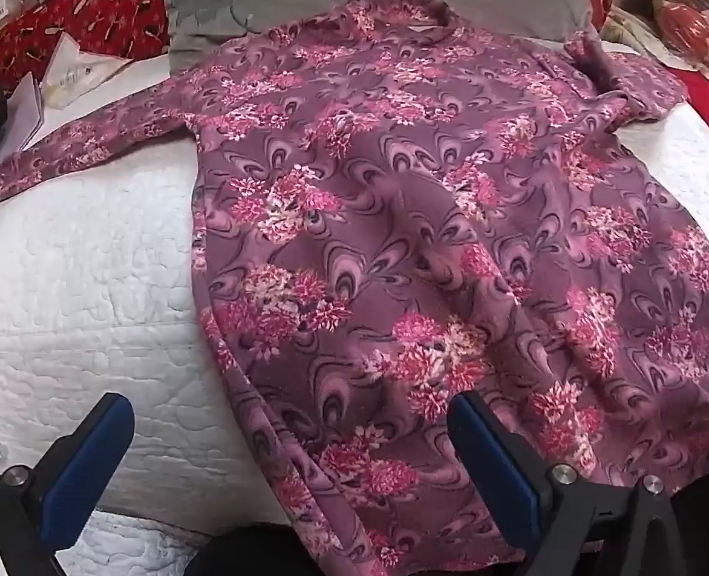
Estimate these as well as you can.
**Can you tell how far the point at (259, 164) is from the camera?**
9.6 in

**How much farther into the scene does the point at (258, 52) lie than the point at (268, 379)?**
5.7 in

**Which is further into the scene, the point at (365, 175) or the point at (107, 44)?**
The point at (107, 44)

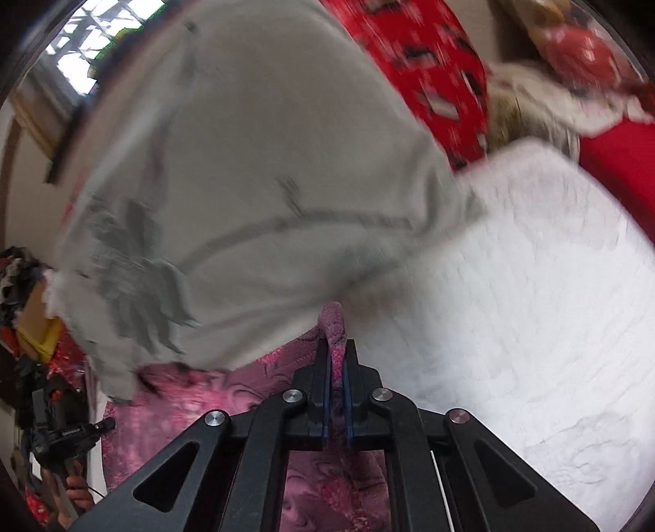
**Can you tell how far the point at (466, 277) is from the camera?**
6.2 in

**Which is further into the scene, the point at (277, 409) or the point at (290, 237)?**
The point at (290, 237)

